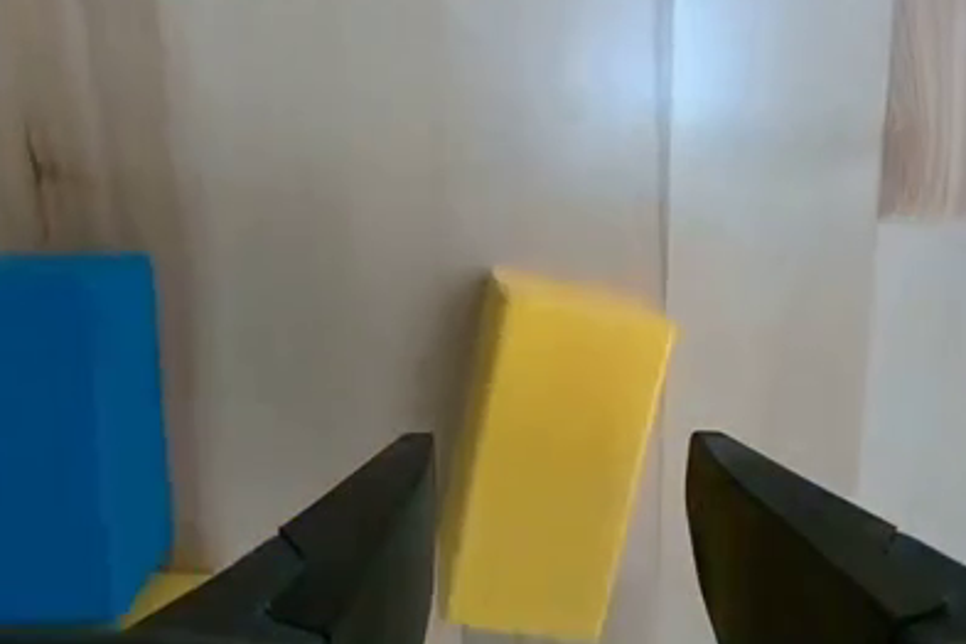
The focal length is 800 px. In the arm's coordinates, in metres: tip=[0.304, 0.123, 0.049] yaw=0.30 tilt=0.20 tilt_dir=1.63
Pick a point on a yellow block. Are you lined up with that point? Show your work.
Yellow block: at (556, 453)
Going straight down, the gripper lands at: (543, 425)
Gap right in the image ≈ 0.003 m
Gap up in the image ≈ -0.005 m
Image right, in the arm's axes = (cos(yaw), sin(yaw)) = (cos(0.30), sin(0.30)) = (0.955, 0.296)
Image up, in the arm's axes = (-sin(yaw), cos(yaw)) = (-0.296, 0.955)
Move = gap right × image right + gap up × image up = 0.003 × (0.955, 0.296) + (-0.005) × (-0.296, 0.955) = (0.004, -0.004) m
Target = tip + move = (0.304, 0.123) + (0.004, -0.004) = (0.308, 0.119) m
Distance to move = √(0.004² + (-0.004)²) = 0.006 m
Lined up (within 0.02 m)? 0.006 < 0.02, so yes
